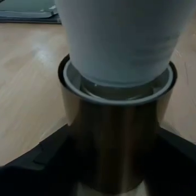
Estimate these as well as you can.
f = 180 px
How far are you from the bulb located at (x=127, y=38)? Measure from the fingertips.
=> I'd put it at 0.071 m.
